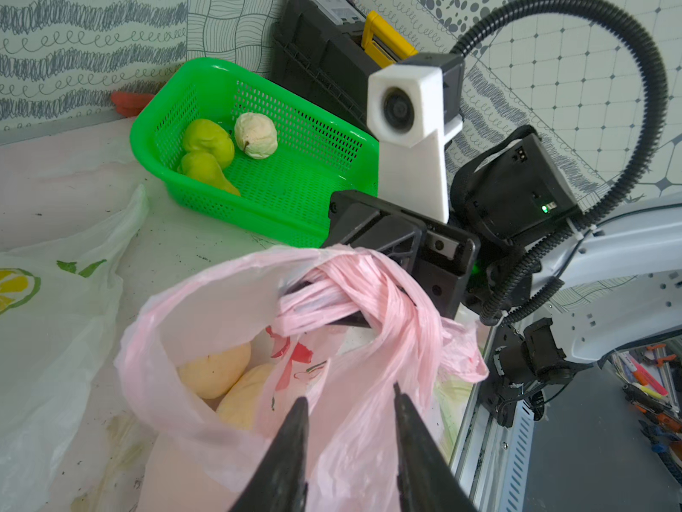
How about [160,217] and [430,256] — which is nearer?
[430,256]

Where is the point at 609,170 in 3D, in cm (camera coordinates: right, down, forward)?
(53.8, -16.0, 54.8)

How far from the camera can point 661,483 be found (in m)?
0.586

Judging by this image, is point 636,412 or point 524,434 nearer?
point 524,434

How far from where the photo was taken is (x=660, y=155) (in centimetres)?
49.6

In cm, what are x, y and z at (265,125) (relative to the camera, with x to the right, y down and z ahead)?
(-12.6, -20.7, 48.6)

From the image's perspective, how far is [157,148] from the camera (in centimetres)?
39.5

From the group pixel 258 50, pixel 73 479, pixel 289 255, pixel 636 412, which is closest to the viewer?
pixel 289 255

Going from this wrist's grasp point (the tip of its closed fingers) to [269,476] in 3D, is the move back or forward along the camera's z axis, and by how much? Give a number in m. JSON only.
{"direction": "back", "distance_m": 0.031}

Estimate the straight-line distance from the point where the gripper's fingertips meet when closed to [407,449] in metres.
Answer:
0.027

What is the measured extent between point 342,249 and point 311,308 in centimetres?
2.9

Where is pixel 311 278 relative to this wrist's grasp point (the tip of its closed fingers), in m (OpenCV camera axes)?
(-0.017, -0.039, 0.036)

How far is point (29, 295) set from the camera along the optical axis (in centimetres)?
26.4

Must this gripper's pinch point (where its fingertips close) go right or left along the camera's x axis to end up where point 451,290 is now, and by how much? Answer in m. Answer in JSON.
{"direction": "right", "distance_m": 0.060}

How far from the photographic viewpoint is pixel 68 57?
1.271 feet

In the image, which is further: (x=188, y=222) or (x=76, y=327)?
(x=188, y=222)

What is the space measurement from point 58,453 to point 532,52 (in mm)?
834

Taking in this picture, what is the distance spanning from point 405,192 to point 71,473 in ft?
1.214

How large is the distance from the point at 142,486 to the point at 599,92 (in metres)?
0.845

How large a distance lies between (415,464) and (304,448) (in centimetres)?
3.2

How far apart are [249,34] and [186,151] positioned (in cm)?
29.4

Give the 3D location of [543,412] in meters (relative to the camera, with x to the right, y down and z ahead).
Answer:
(0.388, 0.279, 0.539)

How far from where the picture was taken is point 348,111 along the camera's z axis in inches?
22.44

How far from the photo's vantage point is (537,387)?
1.663 feet

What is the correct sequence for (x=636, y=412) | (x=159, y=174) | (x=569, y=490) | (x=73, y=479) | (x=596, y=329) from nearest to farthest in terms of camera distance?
1. (x=73, y=479)
2. (x=159, y=174)
3. (x=596, y=329)
4. (x=569, y=490)
5. (x=636, y=412)

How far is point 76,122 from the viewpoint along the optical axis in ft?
1.425

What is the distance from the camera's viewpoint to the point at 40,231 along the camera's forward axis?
0.349 meters
